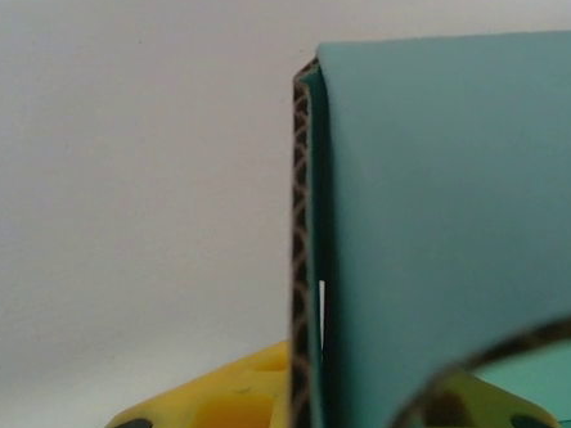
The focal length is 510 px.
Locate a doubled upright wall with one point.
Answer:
(475, 178)

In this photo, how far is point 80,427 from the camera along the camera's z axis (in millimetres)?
170

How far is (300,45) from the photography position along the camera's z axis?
0.804 feet

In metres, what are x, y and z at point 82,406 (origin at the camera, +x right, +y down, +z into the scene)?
(-0.065, 0.062, 0.172)

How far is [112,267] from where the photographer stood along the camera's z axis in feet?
0.616

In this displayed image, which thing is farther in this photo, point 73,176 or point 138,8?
point 138,8

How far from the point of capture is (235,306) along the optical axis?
0.642 ft

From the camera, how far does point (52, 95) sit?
20.2cm

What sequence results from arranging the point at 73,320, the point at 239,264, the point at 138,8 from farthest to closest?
the point at 138,8 > the point at 239,264 > the point at 73,320

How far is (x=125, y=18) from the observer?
0.729ft

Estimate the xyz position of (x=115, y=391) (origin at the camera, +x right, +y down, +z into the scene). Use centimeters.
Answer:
(-5.7, 5.9, 17.6)

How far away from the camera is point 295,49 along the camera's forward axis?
244 mm

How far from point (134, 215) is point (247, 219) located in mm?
44

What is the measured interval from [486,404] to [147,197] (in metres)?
0.159

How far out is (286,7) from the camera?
0.251m

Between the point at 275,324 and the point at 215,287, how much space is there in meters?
0.027

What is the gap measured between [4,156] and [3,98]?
0.024 meters

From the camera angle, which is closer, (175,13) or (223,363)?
(223,363)
